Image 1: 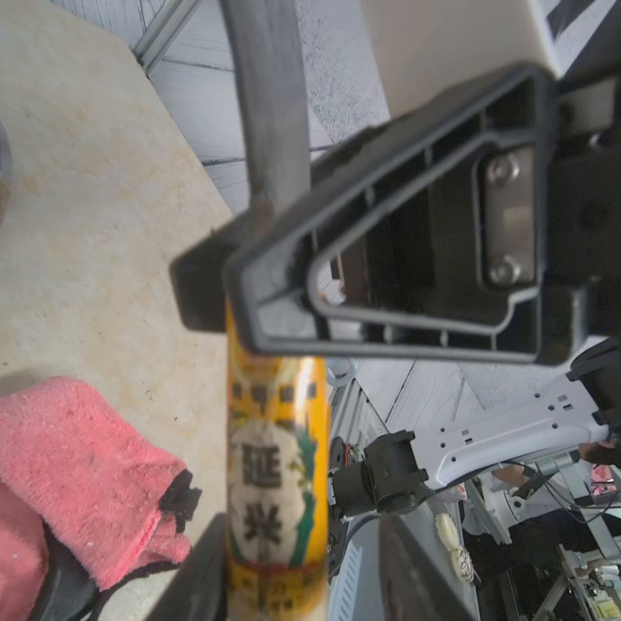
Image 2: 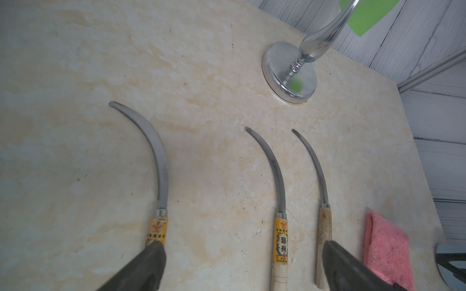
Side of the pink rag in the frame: right.
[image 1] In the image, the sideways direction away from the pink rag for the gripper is right.
